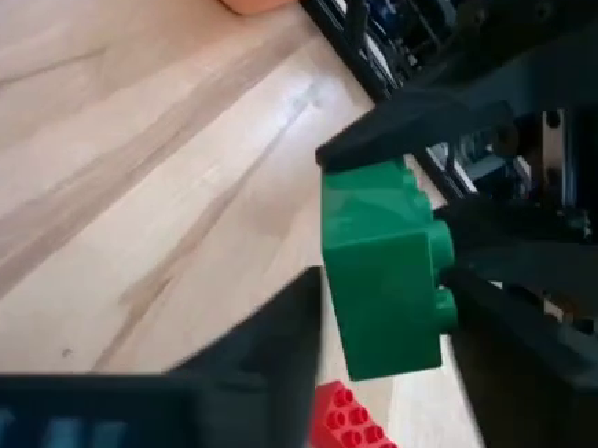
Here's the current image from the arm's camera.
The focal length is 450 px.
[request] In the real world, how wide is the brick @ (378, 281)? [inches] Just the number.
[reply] 1.1
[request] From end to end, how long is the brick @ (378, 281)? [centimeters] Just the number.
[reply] 5.1
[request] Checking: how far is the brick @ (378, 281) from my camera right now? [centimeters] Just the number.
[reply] 9.0
